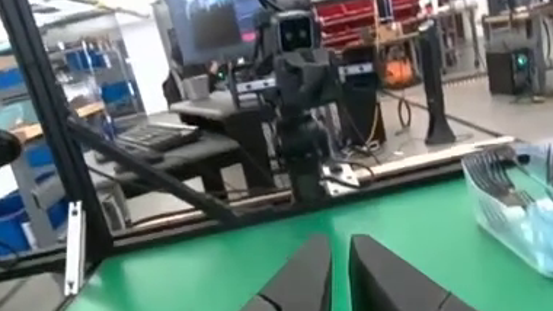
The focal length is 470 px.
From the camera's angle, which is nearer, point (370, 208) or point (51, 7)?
point (370, 208)

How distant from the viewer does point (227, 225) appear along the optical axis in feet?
2.513

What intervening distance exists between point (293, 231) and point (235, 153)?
56.9 centimetres

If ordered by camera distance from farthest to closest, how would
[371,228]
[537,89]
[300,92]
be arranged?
[537,89] → [371,228] → [300,92]

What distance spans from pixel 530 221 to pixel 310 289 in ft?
1.452

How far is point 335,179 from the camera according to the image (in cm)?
75.9

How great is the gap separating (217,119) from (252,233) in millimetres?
663

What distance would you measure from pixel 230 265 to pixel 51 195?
2.283 meters

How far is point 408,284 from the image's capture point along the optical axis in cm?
7.7

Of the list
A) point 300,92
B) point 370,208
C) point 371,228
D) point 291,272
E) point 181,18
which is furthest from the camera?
point 181,18

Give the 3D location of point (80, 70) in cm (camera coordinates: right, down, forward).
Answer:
(-169.5, -73.4, 418.2)

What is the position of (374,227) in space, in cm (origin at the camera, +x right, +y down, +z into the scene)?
(13.6, 10.0, 64.3)

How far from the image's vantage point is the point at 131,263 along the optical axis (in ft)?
2.338

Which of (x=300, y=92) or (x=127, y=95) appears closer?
(x=300, y=92)

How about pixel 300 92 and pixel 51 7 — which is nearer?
pixel 300 92

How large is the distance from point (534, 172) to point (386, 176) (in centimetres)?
25.8

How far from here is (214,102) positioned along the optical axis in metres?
1.470

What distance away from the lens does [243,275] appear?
0.590 metres

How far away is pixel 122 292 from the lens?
0.622 metres

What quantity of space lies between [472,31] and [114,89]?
343.2 cm

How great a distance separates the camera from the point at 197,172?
3.954ft

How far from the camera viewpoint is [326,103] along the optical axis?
22.96 inches

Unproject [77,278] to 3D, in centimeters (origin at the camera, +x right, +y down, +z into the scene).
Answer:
(-28.0, 17.4, 66.7)
